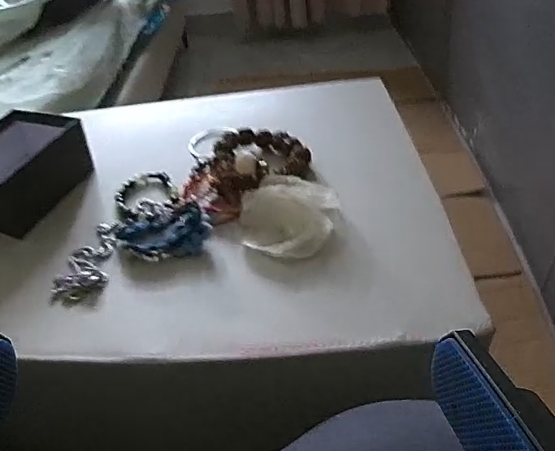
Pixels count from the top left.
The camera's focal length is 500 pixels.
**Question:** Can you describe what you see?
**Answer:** I see a white table with beaded bracelets, a silver chain, some small fabric pouches and an open black box on it, with a bed-like shape and brown cardboard in the background.

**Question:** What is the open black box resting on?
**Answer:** The table.

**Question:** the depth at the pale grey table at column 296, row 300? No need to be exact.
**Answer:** 33 cm

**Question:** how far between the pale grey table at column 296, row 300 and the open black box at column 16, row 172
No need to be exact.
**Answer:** 25 cm

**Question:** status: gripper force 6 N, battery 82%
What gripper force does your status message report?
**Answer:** 6 N

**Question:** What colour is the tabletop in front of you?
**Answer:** The tabletop is white.

